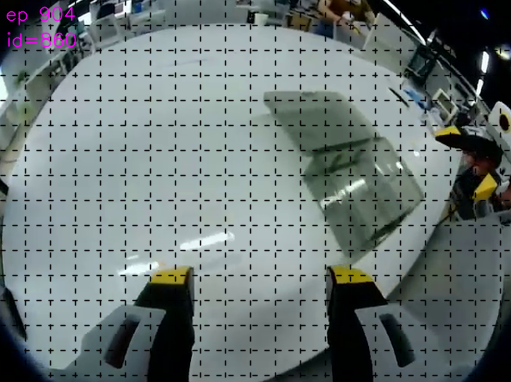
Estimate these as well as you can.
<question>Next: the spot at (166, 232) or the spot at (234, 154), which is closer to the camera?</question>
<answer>spot at (166, 232)</answer>
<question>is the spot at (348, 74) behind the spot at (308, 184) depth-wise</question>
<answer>Yes.</answer>
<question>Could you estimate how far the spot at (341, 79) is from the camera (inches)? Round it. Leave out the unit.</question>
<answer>16</answer>
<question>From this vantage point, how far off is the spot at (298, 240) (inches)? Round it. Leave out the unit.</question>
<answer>7</answer>
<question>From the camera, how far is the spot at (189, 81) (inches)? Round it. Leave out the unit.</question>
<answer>12</answer>
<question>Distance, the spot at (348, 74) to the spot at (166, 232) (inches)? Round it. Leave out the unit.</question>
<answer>27</answer>
